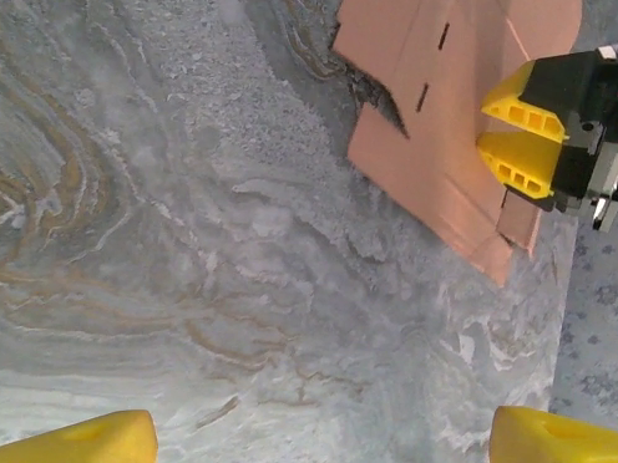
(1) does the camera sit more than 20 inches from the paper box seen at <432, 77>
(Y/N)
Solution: N
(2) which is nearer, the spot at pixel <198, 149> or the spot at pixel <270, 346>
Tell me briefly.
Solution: Looks like the spot at pixel <198, 149>.
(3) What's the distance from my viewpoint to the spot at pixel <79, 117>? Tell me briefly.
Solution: About 6.7 inches.
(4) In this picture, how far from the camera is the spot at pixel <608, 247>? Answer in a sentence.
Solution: It's roughly 23.6 inches from the lens.
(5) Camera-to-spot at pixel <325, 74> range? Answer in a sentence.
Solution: The spot at pixel <325, 74> sits about 9.8 inches away.
